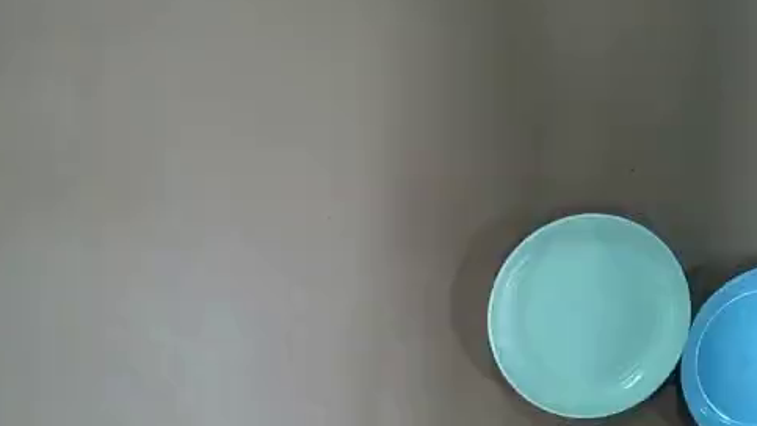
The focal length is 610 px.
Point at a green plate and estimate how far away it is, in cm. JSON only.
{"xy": [591, 298], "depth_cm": 59.4}
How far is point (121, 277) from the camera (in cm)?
58.9
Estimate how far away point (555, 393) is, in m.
0.60
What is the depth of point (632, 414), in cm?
61.4
